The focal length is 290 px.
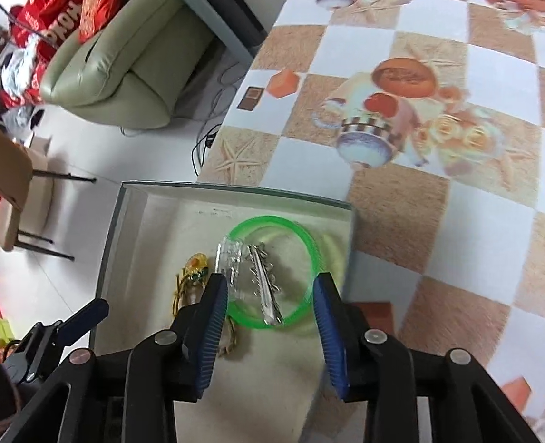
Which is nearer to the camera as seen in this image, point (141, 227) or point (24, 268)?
point (141, 227)

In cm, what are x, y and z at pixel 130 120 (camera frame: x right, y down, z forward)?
(-51.3, -36.1, 92.4)

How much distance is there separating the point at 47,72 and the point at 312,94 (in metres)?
1.516

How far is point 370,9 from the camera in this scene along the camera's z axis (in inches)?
8.41

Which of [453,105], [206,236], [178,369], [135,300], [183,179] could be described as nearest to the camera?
[178,369]

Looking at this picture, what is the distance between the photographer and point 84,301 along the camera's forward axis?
1.205m

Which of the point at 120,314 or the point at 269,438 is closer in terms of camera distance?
the point at 269,438

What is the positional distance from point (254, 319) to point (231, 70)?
1.120 m

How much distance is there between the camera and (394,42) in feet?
0.650

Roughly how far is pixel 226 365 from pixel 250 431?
0.057m

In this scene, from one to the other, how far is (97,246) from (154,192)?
122.0 centimetres

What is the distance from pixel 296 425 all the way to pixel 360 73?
0.877ft

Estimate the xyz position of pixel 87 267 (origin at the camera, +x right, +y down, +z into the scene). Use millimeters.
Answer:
(-917, 239, 1239)

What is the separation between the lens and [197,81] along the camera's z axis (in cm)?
114.5

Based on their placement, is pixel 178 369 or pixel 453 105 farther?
pixel 453 105

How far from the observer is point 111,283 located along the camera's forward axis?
24.5cm

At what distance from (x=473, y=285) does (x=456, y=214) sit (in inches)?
1.81

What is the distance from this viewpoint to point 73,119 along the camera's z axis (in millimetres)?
1770

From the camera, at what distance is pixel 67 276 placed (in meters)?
1.328

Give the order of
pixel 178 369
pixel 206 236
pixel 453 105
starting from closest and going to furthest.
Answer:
pixel 178 369 → pixel 453 105 → pixel 206 236

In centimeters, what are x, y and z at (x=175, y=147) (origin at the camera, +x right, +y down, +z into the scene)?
(-38.9, -29.4, 110.8)

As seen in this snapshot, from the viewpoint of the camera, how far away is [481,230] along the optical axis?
0.149 metres

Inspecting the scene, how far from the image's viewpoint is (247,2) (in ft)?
2.471
